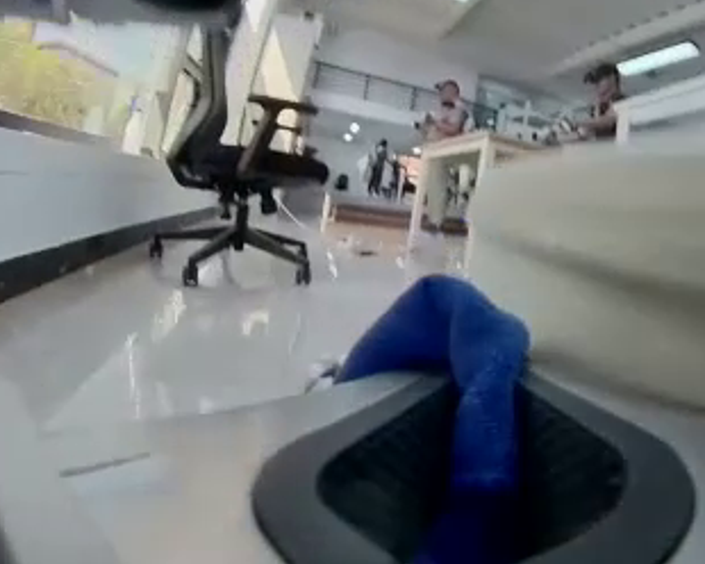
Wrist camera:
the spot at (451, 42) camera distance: 3.97 meters
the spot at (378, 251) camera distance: 2.19 meters
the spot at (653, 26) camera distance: 1.94 meters
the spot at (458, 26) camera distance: 3.49 meters
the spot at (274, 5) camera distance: 2.57 meters
